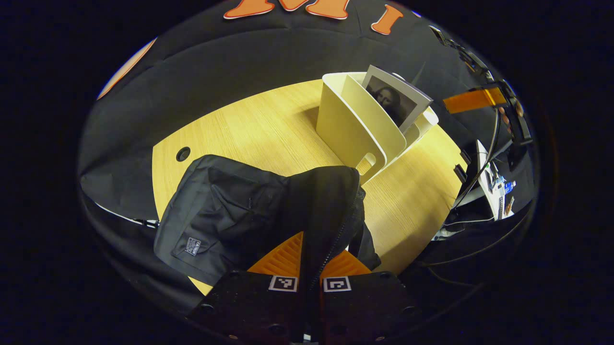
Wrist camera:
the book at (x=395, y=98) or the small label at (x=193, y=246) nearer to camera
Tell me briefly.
The small label, I think.
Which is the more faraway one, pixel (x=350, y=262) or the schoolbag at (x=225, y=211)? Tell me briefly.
Probably the schoolbag at (x=225, y=211).
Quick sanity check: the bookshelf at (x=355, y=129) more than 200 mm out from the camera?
yep
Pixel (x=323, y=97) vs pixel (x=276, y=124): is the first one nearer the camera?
yep
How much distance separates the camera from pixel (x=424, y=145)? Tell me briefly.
467 mm from the camera.
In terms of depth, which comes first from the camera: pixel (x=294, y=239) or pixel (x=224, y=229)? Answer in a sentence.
That would be pixel (x=294, y=239).
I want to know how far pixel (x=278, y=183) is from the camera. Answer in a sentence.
Pixel (x=278, y=183) sits about 291 mm away.
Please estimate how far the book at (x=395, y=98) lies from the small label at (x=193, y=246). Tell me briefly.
~544 mm
